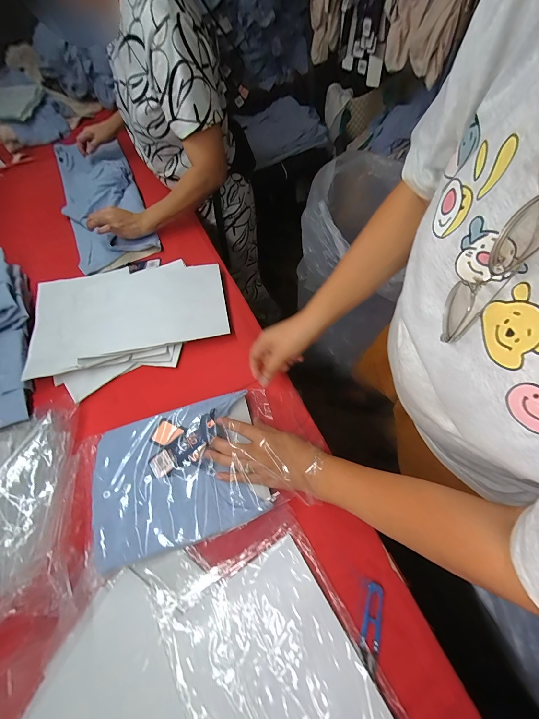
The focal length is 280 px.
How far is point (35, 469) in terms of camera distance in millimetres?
448

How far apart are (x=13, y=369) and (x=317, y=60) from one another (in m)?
1.426

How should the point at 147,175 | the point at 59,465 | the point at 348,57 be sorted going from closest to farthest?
the point at 59,465 < the point at 147,175 < the point at 348,57

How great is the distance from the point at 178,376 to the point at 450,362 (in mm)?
467

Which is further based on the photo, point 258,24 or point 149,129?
point 258,24

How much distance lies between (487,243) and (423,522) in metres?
0.263

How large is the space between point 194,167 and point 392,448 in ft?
4.148

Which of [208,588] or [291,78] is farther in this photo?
[291,78]

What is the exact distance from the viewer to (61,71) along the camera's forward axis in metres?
0.994

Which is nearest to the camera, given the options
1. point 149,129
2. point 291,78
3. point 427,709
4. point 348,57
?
point 427,709

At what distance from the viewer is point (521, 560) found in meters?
0.218

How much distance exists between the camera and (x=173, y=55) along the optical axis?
1.771 feet

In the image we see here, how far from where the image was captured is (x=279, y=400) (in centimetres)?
51.7

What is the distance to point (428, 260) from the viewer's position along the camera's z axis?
26.5 centimetres

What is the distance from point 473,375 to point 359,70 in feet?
3.977

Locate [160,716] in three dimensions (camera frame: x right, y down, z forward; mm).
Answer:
(-131, 430, 338)

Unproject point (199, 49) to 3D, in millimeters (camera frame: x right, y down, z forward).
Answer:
(-139, -612, 555)

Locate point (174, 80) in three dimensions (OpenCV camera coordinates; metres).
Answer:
(-0.190, -0.556, 0.559)

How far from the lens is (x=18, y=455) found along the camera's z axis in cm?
44.4

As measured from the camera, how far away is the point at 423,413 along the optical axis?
35.9cm

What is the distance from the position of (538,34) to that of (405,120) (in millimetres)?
1038

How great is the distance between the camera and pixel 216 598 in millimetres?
388

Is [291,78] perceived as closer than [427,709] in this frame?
No
